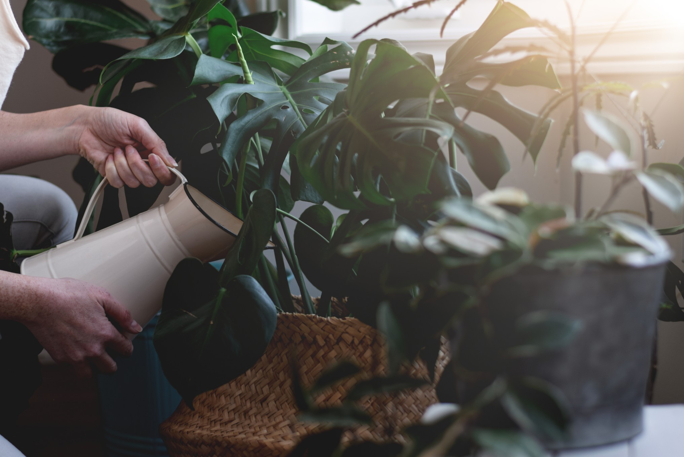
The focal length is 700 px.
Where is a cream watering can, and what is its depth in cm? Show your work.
Position in the image: (142, 247)
Edge pixels: (21, 272), (239, 219)
Size in pixels = √((239 − 21)² + (272 − 219)²) = 224 px
Physical size ≈ 27.5 cm
Depth = focal length × physical size / size in pixels = 700 × 27.5 / 224 = 85.9 cm
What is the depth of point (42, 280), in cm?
84.6
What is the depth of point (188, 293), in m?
0.785
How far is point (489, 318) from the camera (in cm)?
52.3
